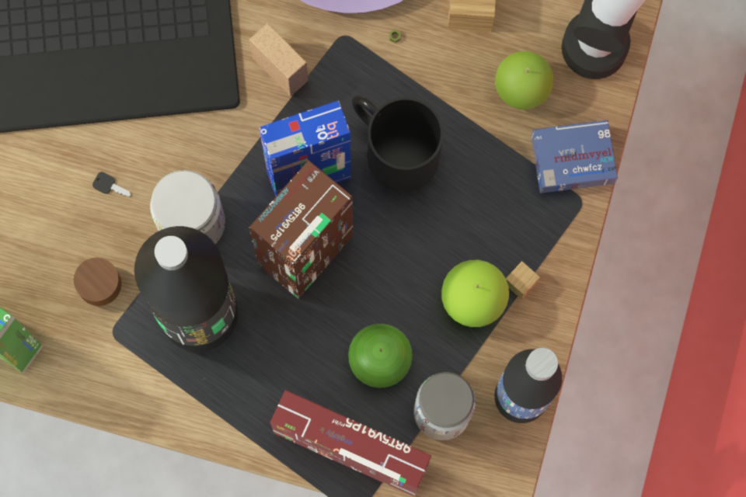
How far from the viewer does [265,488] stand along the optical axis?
2676mm

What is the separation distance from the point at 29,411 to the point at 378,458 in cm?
99.3

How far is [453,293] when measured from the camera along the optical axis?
6.352 ft

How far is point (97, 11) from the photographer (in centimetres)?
205.6

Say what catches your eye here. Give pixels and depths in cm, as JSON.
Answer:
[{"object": "bottle", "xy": [528, 385], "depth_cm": 179.8}]

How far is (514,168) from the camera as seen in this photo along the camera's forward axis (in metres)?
2.031

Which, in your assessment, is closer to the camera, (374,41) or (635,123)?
(374,41)

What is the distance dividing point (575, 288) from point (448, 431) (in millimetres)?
243

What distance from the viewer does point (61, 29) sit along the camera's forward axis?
2.051 metres

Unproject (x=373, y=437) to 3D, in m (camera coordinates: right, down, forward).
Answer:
(0.000, 0.198, 1.863)

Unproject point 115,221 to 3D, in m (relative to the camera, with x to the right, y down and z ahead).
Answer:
(-0.292, -0.030, 2.013)

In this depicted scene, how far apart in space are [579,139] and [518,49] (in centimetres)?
13.6

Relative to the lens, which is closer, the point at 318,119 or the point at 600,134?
the point at 318,119

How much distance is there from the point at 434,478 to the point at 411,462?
0.102 m

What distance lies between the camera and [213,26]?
2.054 meters

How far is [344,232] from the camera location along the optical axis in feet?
6.386

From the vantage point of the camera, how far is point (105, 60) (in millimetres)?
2044

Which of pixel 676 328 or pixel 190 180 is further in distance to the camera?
pixel 676 328
